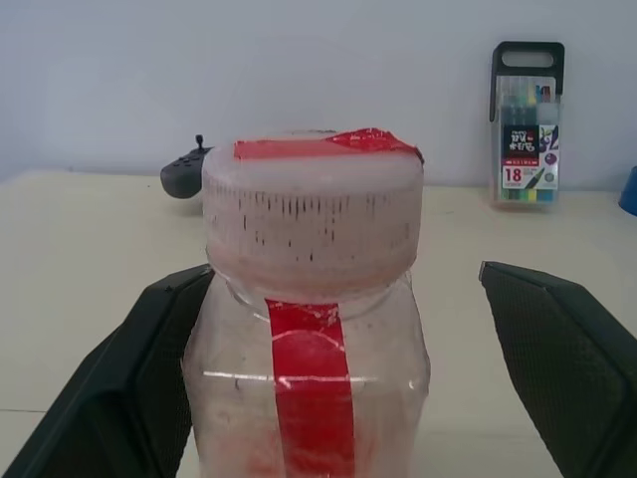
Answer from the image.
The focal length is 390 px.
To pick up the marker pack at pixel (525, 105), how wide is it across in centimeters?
7.4cm
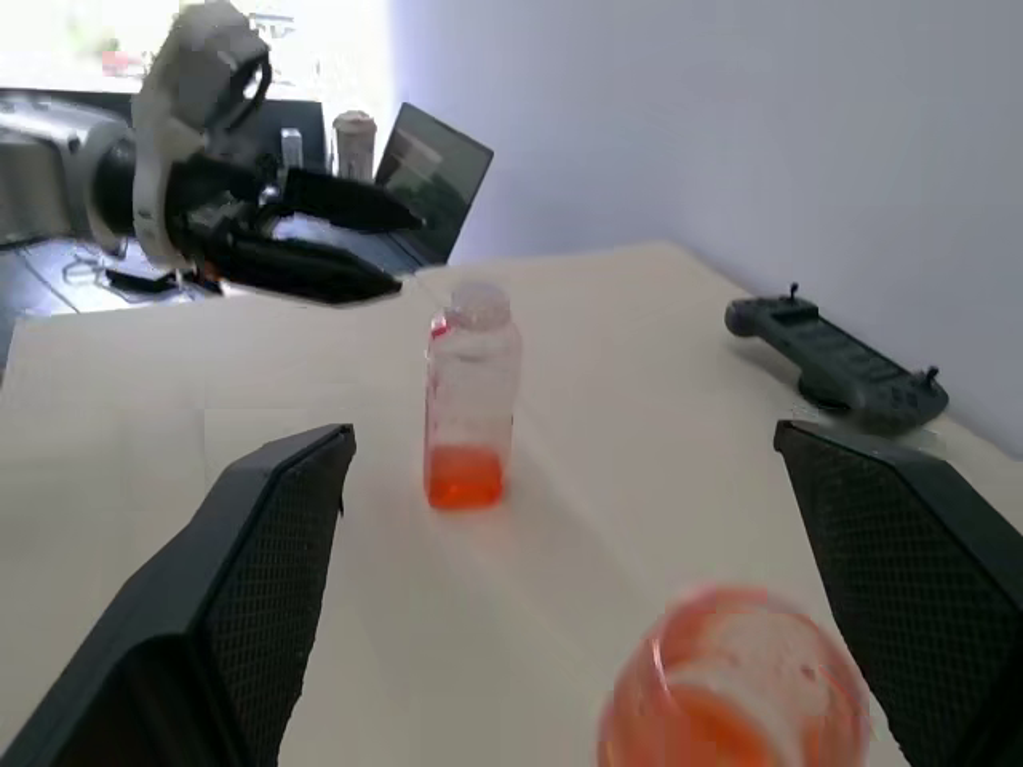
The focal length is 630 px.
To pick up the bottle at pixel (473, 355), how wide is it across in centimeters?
5.4cm
